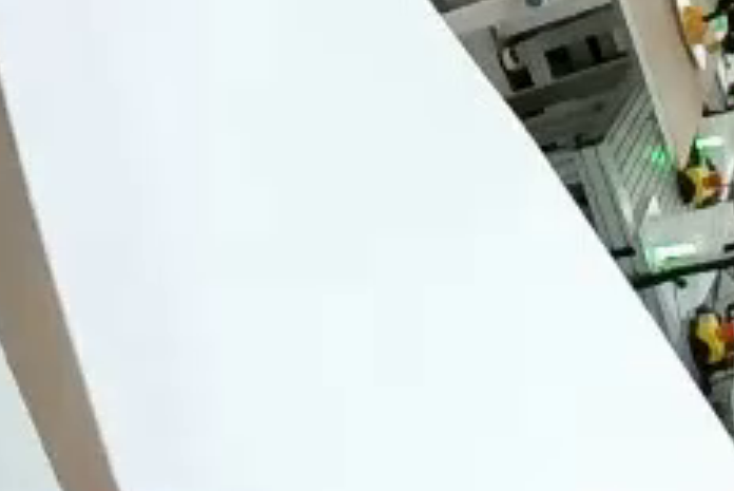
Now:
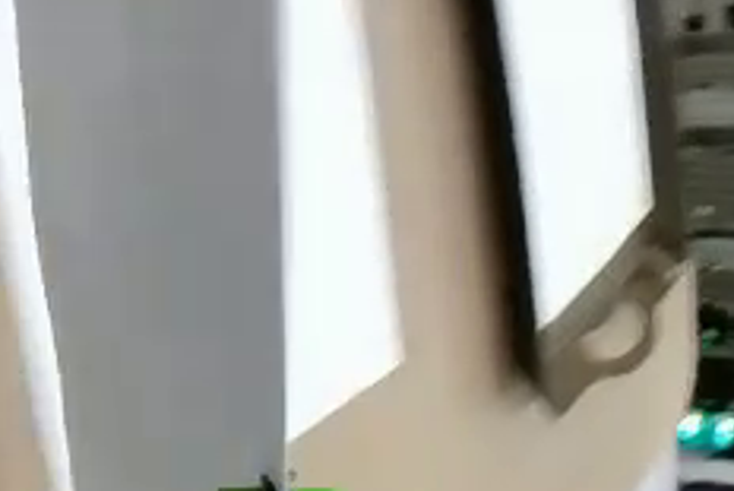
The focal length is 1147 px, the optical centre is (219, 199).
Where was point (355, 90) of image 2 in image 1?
[21, 405]
